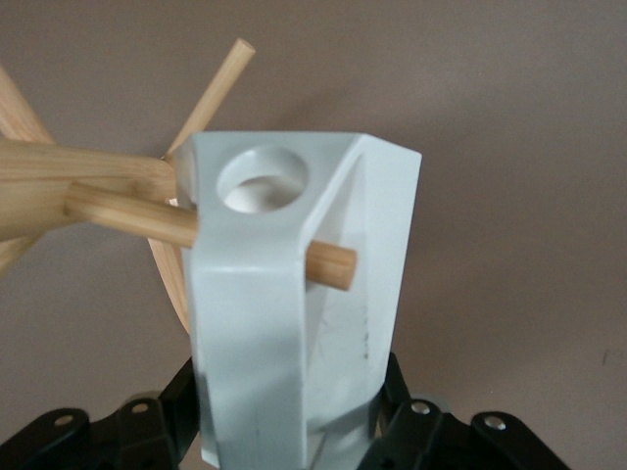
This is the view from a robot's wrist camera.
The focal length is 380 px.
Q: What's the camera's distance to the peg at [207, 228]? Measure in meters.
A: around 0.097 meters
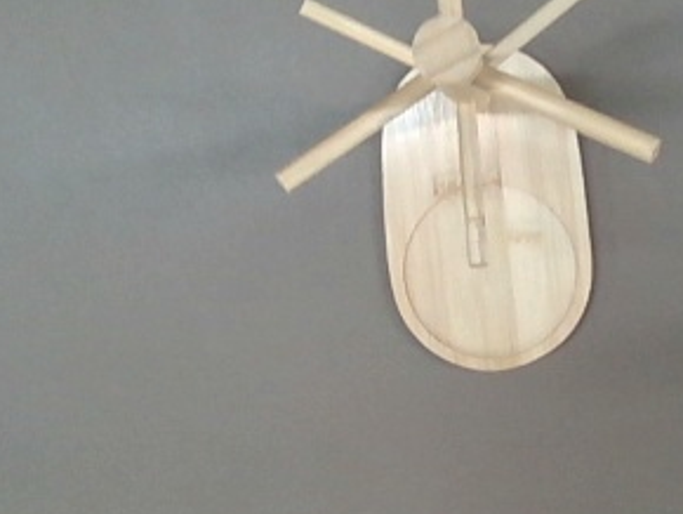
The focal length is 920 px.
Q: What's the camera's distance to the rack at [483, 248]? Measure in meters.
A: around 0.608 meters
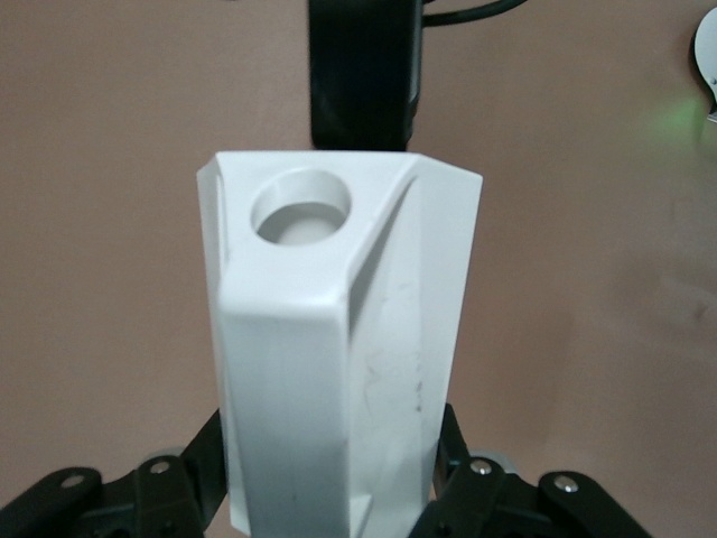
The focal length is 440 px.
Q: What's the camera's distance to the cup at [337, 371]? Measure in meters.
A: around 0.102 meters
